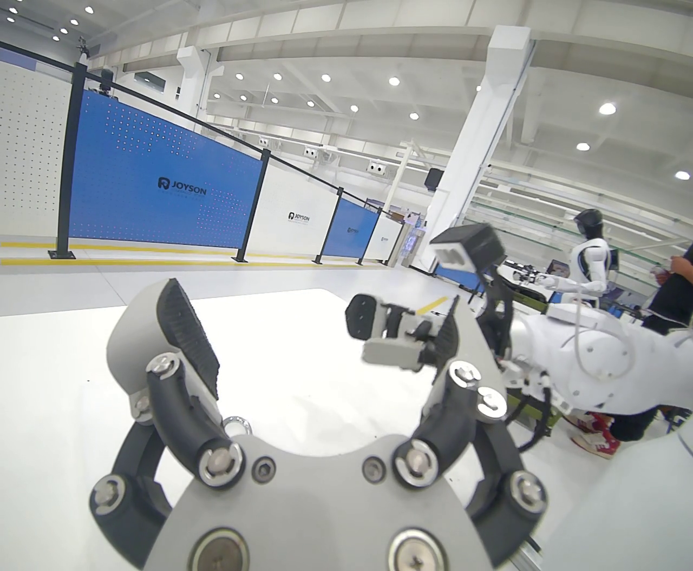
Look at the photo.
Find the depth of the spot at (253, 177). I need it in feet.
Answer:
It's roughly 8.2 ft from the lens.
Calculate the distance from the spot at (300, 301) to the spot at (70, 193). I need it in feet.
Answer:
Looks like 6.0 ft.
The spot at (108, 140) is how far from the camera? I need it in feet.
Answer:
Close to 5.1 ft.
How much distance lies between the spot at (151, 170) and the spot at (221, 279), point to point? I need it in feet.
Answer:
The distance is about 3.1 ft.
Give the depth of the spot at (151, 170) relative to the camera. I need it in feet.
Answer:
Maybe 6.0 ft.
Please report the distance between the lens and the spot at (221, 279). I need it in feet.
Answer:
Roughly 7.0 ft from the viewpoint.
